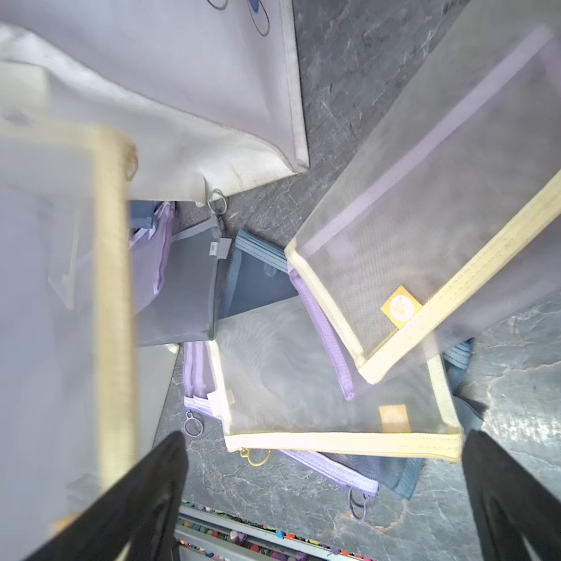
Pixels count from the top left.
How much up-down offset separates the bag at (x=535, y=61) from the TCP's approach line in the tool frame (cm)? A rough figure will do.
About 11 centimeters up.
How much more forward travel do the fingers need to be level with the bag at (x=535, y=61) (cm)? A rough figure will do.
15 centimeters in the pointing direction.
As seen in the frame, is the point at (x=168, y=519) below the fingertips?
Yes.
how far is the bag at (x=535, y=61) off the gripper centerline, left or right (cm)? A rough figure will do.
Estimate: 12 centimeters to the right.
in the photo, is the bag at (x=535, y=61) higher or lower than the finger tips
In the photo, the bag at (x=535, y=61) appears higher than the finger tips.
